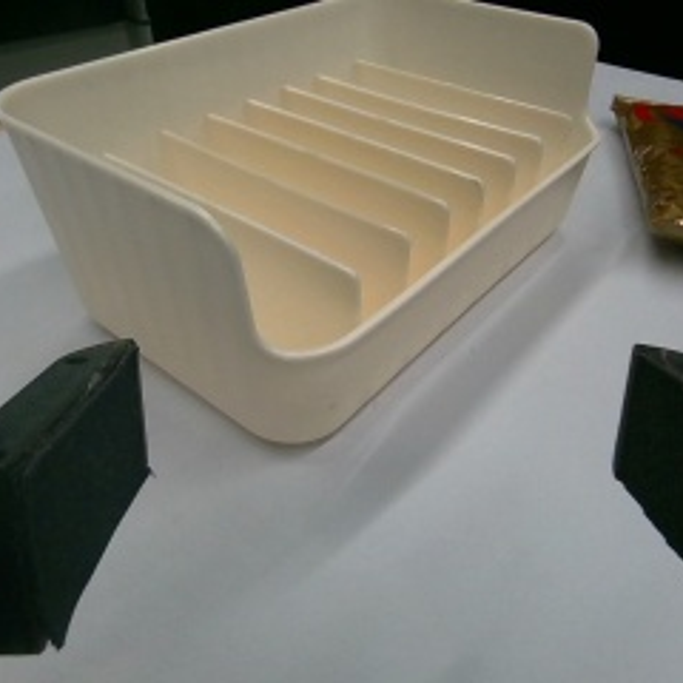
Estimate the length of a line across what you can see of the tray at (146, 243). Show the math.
Real size ≈ 22.9 cm
Opposite edges: (78, 284), (593, 149)
Size in the image = √((593 − 78)² + (284 − 149)²) = 532 px
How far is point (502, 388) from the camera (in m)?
0.236
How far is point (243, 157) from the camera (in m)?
0.286
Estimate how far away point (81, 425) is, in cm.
7.7
